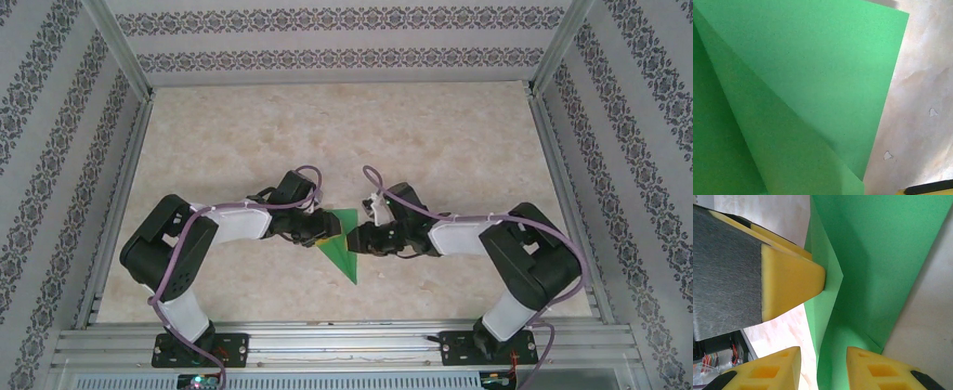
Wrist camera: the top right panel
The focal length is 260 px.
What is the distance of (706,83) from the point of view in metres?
0.07

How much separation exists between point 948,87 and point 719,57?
171mm

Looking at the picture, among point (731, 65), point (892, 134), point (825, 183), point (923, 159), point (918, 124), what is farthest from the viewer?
point (923, 159)

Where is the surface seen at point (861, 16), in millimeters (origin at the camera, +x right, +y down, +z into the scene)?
(14, -30, 100)

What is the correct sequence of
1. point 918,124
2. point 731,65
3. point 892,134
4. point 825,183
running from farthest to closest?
point 918,124 > point 892,134 > point 825,183 > point 731,65

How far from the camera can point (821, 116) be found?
0.327ft

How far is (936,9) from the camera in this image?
0.14 meters

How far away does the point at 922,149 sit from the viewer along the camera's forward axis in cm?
19.0

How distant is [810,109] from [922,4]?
0.08m

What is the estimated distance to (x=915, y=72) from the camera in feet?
0.49

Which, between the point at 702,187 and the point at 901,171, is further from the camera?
the point at 901,171

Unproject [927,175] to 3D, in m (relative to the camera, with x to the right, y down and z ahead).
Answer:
(0.086, 0.065, 0.217)

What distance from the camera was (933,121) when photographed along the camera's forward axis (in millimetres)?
189

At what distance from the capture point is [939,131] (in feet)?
0.67

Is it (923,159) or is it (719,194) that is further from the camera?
(923,159)

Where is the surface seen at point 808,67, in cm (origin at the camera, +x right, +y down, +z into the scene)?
(-0.5, -1.0, 8.8)

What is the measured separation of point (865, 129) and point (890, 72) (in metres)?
0.03

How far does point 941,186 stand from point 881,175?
0.104 ft

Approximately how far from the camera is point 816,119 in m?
0.10

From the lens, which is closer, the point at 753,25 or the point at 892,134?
the point at 753,25

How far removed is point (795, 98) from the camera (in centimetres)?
8.8

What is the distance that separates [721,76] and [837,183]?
0.179 ft

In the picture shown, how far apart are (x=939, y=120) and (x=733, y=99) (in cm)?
17.0
